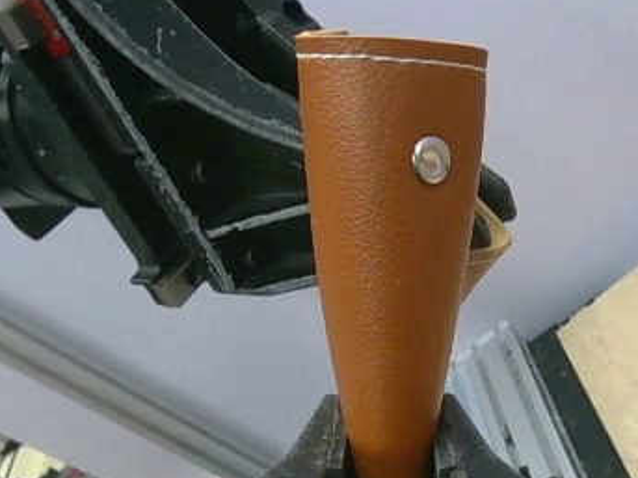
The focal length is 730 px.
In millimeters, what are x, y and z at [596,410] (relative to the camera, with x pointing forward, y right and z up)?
(569, 227, -139)

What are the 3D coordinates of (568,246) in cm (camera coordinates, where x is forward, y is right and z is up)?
(66.3, 23.1, -0.6)

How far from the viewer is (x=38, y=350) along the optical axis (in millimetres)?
664

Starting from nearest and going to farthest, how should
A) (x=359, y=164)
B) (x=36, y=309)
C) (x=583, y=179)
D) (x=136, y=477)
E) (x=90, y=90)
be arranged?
(x=359, y=164) → (x=90, y=90) → (x=583, y=179) → (x=36, y=309) → (x=136, y=477)

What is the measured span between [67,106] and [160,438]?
57.0 centimetres

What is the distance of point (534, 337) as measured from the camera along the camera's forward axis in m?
0.706

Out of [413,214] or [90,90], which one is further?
[90,90]

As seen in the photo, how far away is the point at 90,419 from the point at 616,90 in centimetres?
57.4

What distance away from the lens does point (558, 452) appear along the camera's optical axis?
56.6 centimetres

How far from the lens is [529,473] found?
0.547m

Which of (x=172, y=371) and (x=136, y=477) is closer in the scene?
(x=172, y=371)

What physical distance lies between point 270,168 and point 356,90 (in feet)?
0.343

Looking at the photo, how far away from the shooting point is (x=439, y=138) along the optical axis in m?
0.103

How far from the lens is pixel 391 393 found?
10.8 cm

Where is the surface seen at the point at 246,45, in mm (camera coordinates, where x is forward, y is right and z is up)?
(209, -19, 52)

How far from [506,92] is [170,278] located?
17.36 inches

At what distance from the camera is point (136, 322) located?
69.0 cm

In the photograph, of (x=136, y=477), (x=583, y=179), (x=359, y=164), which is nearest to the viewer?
(x=359, y=164)

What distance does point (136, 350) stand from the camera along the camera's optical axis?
705 mm

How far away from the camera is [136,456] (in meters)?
0.766

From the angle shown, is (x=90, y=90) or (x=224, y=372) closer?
(x=90, y=90)

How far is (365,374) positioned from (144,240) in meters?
0.124

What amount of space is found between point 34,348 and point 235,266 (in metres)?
0.504
